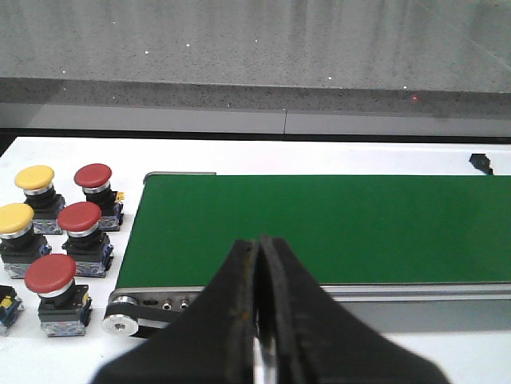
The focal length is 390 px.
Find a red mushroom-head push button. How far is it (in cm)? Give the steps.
Pixel: (49, 278)
Edges: (50, 254), (50, 297)
Apparent size = 297 - 254 = 43 px
True size: about 3.6 cm
Distance from the camera = focal length * true size / apparent size = 390 * 3.6 / 43 = 32.7 cm
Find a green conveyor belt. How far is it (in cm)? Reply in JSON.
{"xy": [359, 230], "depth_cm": 37.7}
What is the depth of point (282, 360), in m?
0.070
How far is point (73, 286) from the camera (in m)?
0.331
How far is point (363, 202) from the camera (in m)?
0.410
